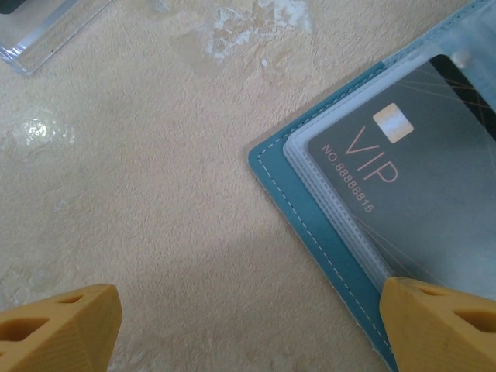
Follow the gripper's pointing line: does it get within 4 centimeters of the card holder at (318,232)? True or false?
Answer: True.
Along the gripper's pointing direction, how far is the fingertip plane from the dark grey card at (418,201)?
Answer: 1.3 centimeters.
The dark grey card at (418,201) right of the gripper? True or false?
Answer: True.
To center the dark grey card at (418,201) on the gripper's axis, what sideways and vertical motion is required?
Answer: 5.4 centimeters to the right / 2.6 centimeters up.
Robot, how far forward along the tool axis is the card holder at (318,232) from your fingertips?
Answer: 1.6 centimeters.
